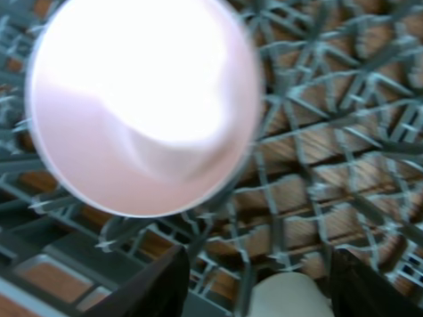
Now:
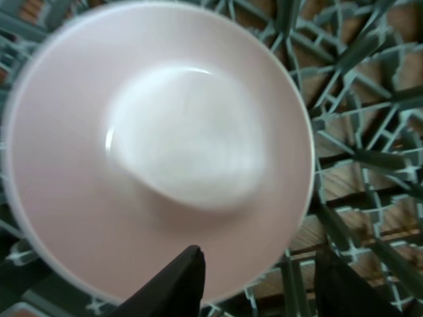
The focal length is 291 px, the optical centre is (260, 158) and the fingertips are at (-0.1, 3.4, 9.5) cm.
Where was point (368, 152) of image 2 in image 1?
[340, 115]
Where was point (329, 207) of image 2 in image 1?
[309, 168]
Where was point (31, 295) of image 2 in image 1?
[51, 249]
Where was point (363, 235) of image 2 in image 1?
[343, 193]
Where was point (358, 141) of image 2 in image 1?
[333, 107]
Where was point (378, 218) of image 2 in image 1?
[351, 173]
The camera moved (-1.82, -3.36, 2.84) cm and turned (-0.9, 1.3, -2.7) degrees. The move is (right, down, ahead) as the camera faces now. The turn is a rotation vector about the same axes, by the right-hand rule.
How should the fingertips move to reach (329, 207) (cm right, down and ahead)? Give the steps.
In image 1: (309, 168)
Lens distortion: small
Without the rotation = (309, 168) rotated by (0.9, -1.3, 2.7) degrees = (302, 166)
Parallax in y = 166 - 207 = -41 px
Pixels from centre = 166 - 158 = 8 px
Depth = (focal length * move down - pixels from centre * move ahead) / parallax = (291 * (-3.36) - 8 * 2.84) / (-41) = (-977.76 - 22.72) / (-41) = -1000.48 / (-41) = 24.4 cm
Right of the camera = (x - centre x) * depth / focal length = (329 - 260) * 24.4 / 291 = 5.8 cm
Down from the camera = (y - centre y) * depth / focal length = (207 - 158) * 24.4 / 291 = 4.1 cm
From the fingertips = (right, down, depth) - fingertips = (5.8, 4.1, 24.4) - (-0.1, 3.4, 9.5) = (5.9, 0.7, 14.9) cm
Between the fingers? no
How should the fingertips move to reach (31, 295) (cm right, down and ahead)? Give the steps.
In image 1: (51, 249)
Lens distortion: small
Without the rotation = (51, 249) rotated by (0.9, -1.3, 2.7) degrees = (38, 235)
Parallax in y = 235 - 295 = -60 px
Pixels from centre = 235 - 158 = 77 px
Depth = (focal length * move down - pixels from centre * move ahead) / parallax = (291 * (-3.36) - 77 * 2.84) / (-60) = (-977.76 - 218.68) / (-60) = -1196.44 / (-60) = 19.9 cm
Right of the camera: about -15.9 cm
Down from the camera: about 9.5 cm
From the fingertips = (right, down, depth) - fingertips = (-15.9, 9.5, 19.9) - (-0.1, 3.4, 9.5) = (-15.8, 6.1, 10.4) cm
Between the fingers? no
